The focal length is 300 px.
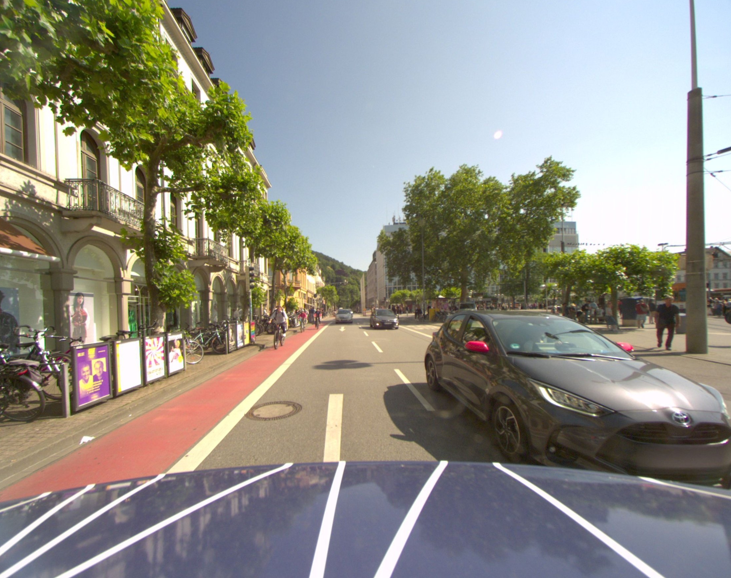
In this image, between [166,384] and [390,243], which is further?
[390,243]

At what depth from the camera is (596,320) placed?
24.8m

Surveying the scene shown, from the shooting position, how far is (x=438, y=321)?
30.3 metres

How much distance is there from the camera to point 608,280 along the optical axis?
17.5 metres

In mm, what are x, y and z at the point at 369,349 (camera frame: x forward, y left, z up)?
(12776, -145, -2616)

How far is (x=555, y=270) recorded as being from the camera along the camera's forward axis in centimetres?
2340

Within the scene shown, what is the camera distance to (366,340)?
1629 centimetres

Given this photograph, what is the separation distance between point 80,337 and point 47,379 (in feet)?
24.6

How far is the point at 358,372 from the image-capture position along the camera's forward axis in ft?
26.8

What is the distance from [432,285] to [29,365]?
1643 inches

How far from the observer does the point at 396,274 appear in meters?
42.2

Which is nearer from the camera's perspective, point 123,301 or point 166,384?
point 166,384

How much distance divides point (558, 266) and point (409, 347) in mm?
15842

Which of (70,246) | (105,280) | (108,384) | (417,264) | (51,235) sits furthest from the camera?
(417,264)

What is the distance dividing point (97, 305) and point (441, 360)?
12.8 m

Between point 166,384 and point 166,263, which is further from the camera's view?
point 166,263

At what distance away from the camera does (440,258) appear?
32.3 metres

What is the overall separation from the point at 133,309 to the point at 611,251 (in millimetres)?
25628

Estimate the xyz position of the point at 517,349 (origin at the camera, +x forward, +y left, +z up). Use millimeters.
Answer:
(5297, -2570, -1041)

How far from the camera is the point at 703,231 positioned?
10191mm

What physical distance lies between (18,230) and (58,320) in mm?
2566

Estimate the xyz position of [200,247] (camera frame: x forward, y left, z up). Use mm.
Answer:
(17747, 10036, 2482)

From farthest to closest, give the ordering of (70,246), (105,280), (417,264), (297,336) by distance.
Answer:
1. (417,264)
2. (297,336)
3. (105,280)
4. (70,246)
